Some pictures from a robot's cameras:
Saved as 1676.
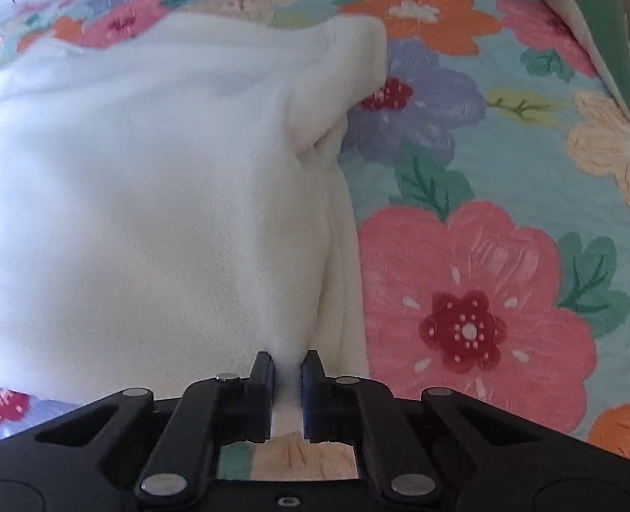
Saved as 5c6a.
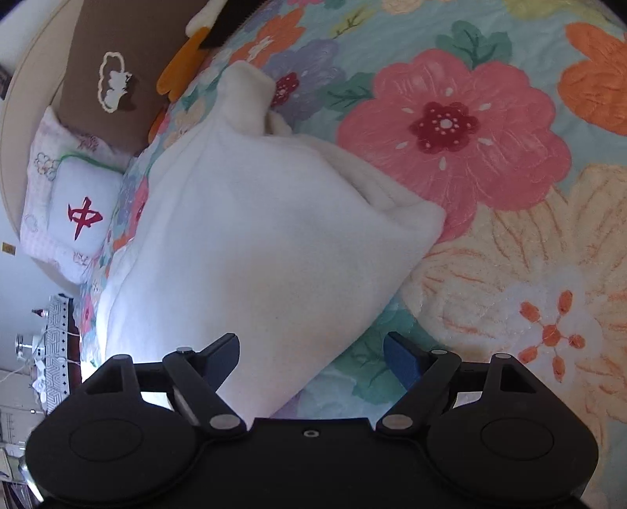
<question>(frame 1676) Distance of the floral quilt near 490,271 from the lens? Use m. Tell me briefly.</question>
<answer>Estimated at 0.223 m.</answer>
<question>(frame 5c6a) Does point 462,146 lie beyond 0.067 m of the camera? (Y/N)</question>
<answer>Y</answer>
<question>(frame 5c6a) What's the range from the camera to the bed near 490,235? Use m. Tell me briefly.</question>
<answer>Approximately 0.125 m.</answer>
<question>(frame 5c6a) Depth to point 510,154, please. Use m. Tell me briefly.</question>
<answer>It's about 0.123 m away.</answer>
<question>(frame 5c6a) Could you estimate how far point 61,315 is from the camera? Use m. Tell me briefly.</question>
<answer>The camera is 1.190 m from point 61,315.</answer>
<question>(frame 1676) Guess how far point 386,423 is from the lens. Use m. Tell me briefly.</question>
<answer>It's about 0.076 m away.</answer>
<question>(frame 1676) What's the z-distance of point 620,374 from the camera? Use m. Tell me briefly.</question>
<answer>Point 620,374 sits about 0.177 m away.</answer>
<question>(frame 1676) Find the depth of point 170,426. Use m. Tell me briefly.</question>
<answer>Roughly 0.071 m from the viewpoint.</answer>
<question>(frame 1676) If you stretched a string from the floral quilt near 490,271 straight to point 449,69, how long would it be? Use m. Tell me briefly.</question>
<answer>Estimated: 0.207 m.</answer>
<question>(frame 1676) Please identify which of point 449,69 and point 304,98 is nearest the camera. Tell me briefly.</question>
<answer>Point 304,98 sits closer.</answer>
